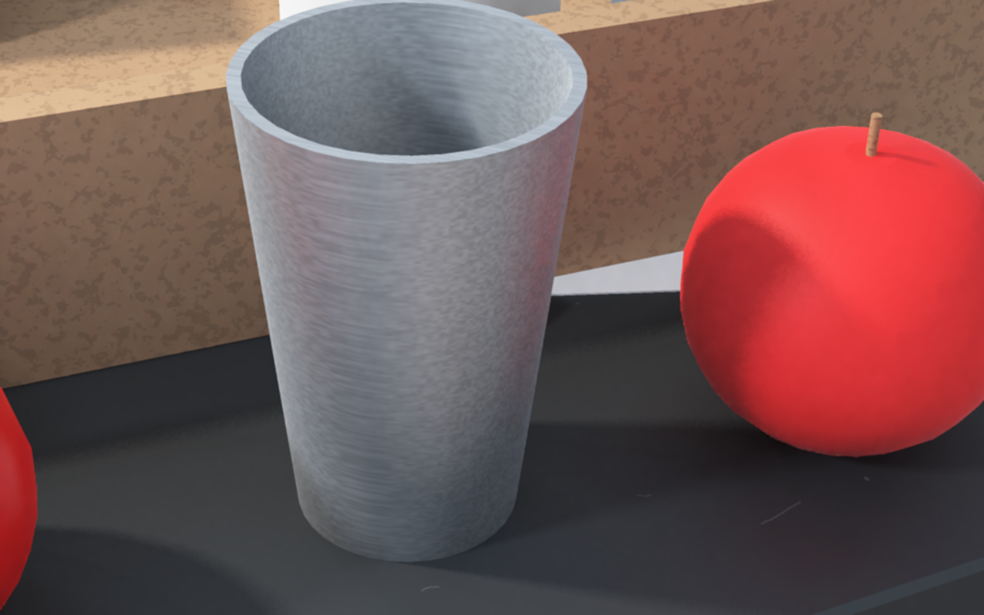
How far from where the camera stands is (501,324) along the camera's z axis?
1.311 feet

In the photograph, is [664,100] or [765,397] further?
[664,100]

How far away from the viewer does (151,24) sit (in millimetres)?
653

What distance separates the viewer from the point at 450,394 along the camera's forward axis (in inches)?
15.93

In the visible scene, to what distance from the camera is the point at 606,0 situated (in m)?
0.677

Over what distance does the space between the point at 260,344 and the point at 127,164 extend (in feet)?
0.217

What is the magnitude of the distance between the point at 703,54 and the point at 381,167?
0.562ft

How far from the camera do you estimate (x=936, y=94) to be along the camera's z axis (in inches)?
21.71

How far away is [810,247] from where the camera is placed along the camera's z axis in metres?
0.428

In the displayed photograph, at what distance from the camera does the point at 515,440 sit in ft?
1.412

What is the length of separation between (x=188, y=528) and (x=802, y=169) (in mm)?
164

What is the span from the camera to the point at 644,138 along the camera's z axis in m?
0.520

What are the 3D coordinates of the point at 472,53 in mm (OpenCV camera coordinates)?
(-4, -56, 426)

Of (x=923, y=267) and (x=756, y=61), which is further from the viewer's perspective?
(x=756, y=61)

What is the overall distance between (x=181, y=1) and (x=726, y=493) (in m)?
0.306

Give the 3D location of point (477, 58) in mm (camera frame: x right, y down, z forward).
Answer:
(-3, -55, 426)

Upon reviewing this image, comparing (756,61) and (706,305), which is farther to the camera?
(756,61)
